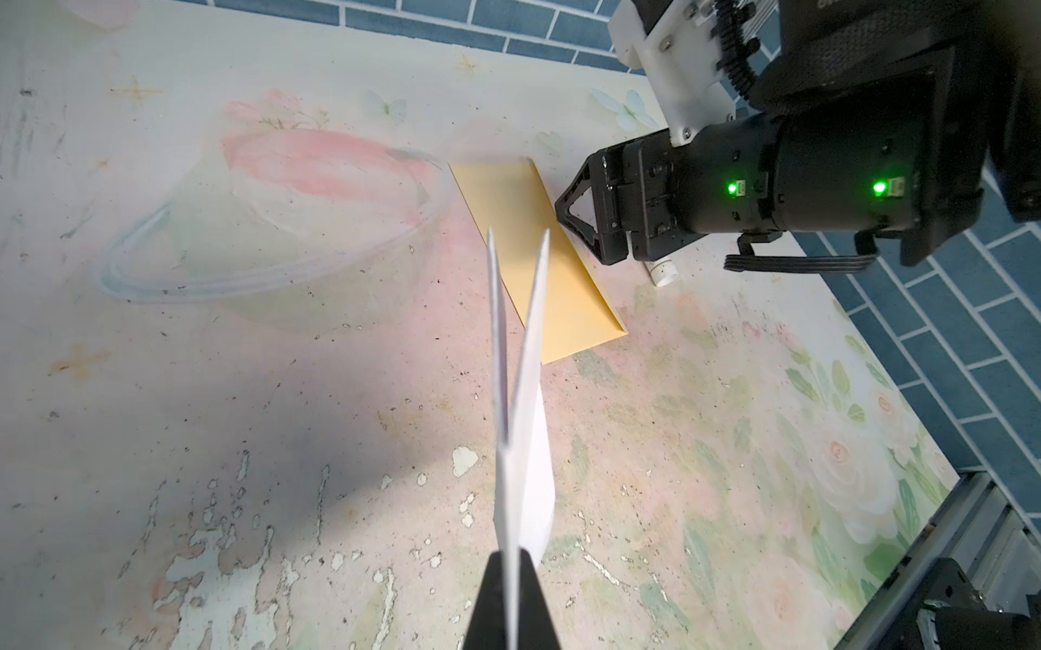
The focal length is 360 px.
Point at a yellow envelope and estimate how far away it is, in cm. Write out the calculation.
Position in the image: (504, 190)
Opposite edges: (491, 162), (585, 348)
Size in pixels = sqrt((585 - 491)^2 + (348 - 162)^2) = 208 px
True size: about 21.9 cm
Distance from the camera = focal length * true size / size in pixels = 360 * 21.9 / 208 = 37.9 cm
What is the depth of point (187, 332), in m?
0.24
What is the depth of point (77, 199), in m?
0.25
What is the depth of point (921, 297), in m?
0.52
